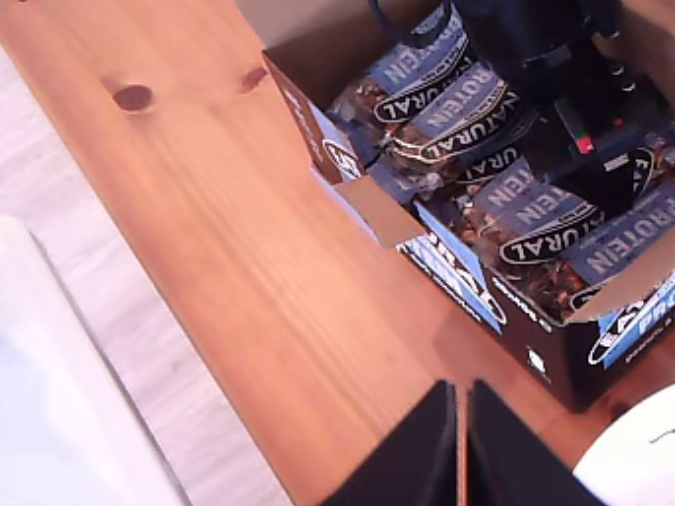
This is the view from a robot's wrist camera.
shallower of the table located at column 197, row 199 and pixel column 674, row 40:
Pixel column 674, row 40.
shallower of pixel column 10, row 272 and pixel column 638, row 296:
Pixel column 638, row 296.
shallower of pixel column 524, row 211 and pixel column 319, row 97:
Pixel column 524, row 211.
shallower of pixel column 75, row 54 and pixel column 201, row 144:
Pixel column 201, row 144.
straight-line distance pixel column 201, row 144 to the table located at column 197, row 199:
4.5 cm.
